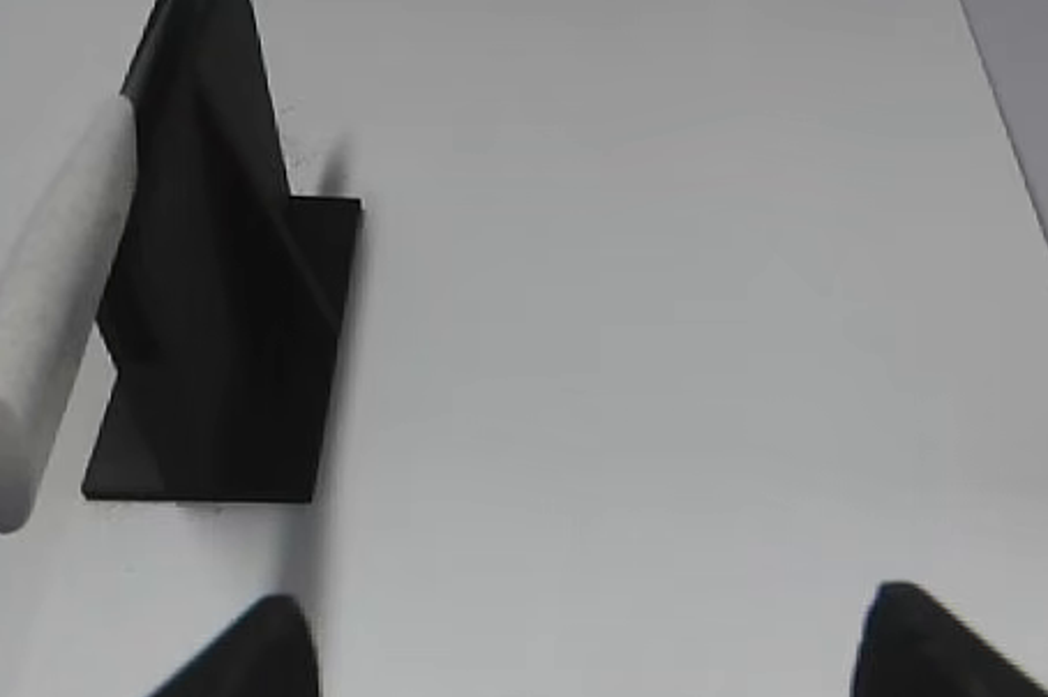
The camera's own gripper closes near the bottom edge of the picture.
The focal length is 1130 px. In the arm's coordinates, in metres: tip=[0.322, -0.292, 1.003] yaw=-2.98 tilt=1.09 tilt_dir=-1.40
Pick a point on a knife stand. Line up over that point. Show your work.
Knife stand: at (220, 282)
Spot straight below the gripper: below the picture
Gap right in the picture ~ -0.124 m
Gap up in the picture ~ 0.224 m
Picture right, in the arm's axes = (cos(yaw), sin(yaw)) = (cos(-2.98), sin(-2.98)) = (-0.987, -0.161)
Picture up, in the arm's axes = (-sin(yaw), cos(yaw)) = (0.161, -0.987)
Move = gap right * picture right + gap up * picture up = -0.124 * (-0.987, -0.161) + 0.224 * (0.161, -0.987) = (0.158, -0.201) m
Goal = tip + move = (0.322, -0.292) + (0.158, -0.201) = (0.480, -0.493) m
Distance to move = sqrt(0.158**2 + (-0.201)**2) = 0.256 m
Lined up before the move (within 0.02 m)? 0.256 >= 0.02, so no
